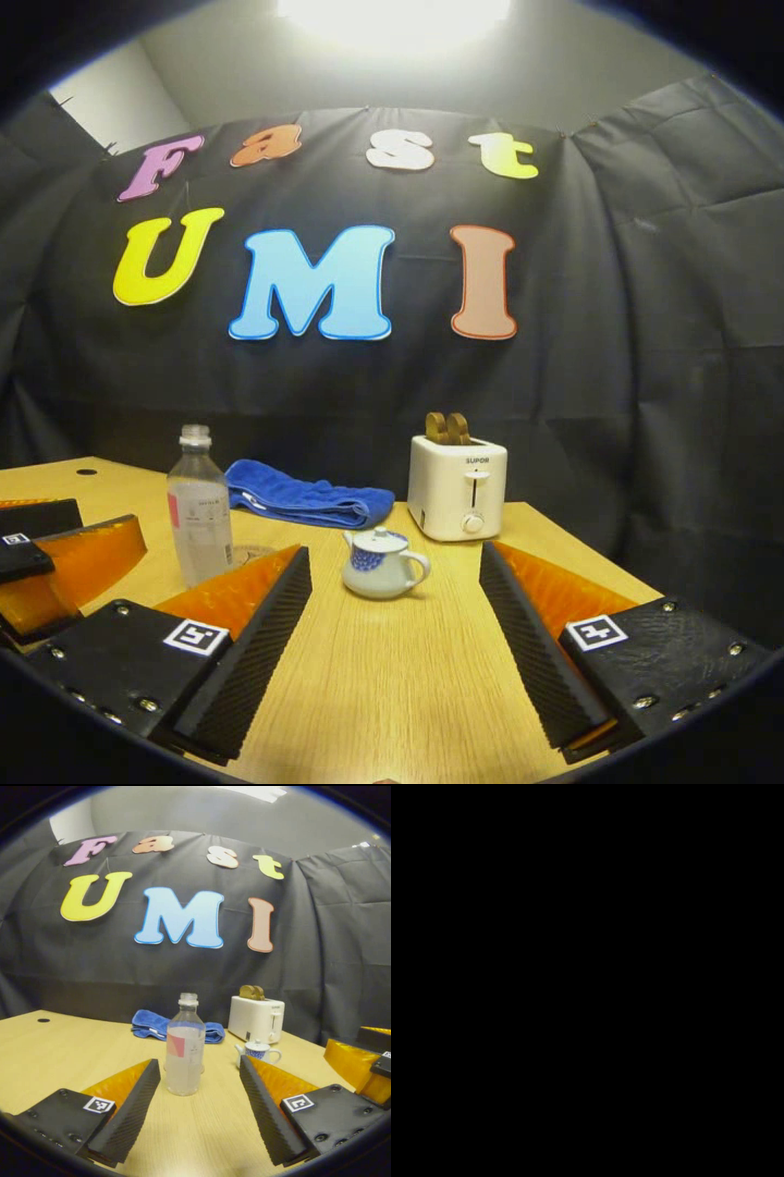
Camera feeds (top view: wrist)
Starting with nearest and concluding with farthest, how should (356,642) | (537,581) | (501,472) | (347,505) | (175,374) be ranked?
(537,581), (356,642), (501,472), (347,505), (175,374)

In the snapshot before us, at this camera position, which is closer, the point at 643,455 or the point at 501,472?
the point at 501,472

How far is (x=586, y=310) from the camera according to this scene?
0.711 meters

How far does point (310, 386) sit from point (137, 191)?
87.9cm

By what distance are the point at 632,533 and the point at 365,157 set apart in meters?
1.183

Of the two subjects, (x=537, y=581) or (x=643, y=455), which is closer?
(x=537, y=581)

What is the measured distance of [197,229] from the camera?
65.7cm

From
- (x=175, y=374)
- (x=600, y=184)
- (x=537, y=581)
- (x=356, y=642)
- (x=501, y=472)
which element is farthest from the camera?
(x=600, y=184)

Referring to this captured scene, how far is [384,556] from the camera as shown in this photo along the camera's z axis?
1.022ft

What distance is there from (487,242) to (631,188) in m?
0.487

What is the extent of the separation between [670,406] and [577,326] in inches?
12.12

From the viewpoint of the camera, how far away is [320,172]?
0.720 meters

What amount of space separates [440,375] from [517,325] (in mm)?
229

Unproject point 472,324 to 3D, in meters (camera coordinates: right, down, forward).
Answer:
(0.173, -0.167, 0.725)

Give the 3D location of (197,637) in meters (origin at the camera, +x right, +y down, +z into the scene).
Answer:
(-0.048, 0.069, 0.055)

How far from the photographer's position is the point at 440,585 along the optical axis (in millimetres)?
344

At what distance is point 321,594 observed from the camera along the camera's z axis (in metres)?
0.310

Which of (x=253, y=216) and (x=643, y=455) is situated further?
(x=253, y=216)

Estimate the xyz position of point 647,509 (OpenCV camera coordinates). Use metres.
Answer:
(0.480, 0.246, 0.488)

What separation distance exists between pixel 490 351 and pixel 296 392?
0.420 meters

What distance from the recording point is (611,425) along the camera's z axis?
24.05 inches

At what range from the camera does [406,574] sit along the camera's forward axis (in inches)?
12.52

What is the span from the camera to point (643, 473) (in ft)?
1.705
